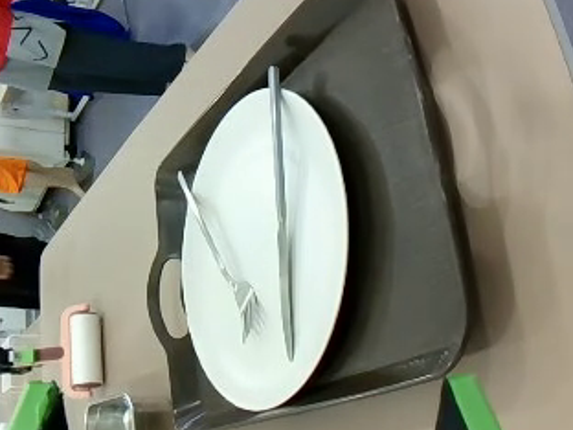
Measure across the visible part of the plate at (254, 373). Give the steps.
True span ≈ 25.1 cm
Opposite edges: (265, 90), (265, 408)
Span in the image = 408 - 90 = 318 px
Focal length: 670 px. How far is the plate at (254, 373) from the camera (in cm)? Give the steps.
Depth = focal length * true span / span in the image = 670 * 25.1 / 318 = 52.9 cm
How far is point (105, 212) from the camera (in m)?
0.955
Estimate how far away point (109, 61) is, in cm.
229.9
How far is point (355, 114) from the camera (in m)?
0.459
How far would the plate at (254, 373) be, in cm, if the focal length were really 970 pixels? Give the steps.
Depth = focal length * true span / span in the image = 970 * 25.1 / 318 = 76.6 cm
